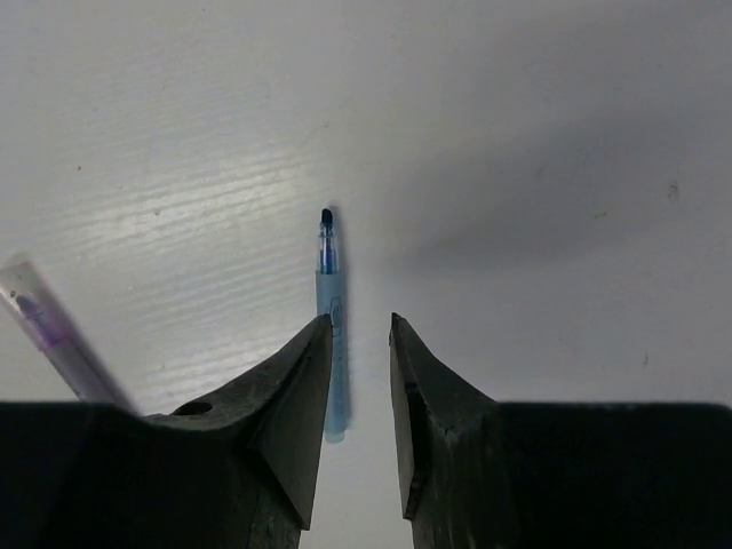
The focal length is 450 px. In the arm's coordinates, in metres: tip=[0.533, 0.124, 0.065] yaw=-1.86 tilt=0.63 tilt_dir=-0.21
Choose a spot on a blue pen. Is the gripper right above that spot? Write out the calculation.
Blue pen: pixel (328, 283)
Spot straight below the gripper: (368, 290)
Gap right in the image: about -0.016 m
Gap up in the image: about 0.005 m
Image right, in the arm's axes = (cos(yaw), sin(yaw)) = (cos(-1.86), sin(-1.86)) = (-0.285, -0.958)
Image up, in the arm's axes = (-sin(yaw), cos(yaw)) = (0.958, -0.285)
Move = gap right * image right + gap up * image up = -0.016 * (-0.285, -0.958) + 0.005 * (0.958, -0.285) = (0.009, 0.014) m
New position = tip + move = (0.533, 0.124) + (0.009, 0.014) = (0.542, 0.138) m
Distance to move = sqrt(0.009^2 + 0.014^2) = 0.017 m
Lined up (within 0.02 m)? 0.017 < 0.02, so yes
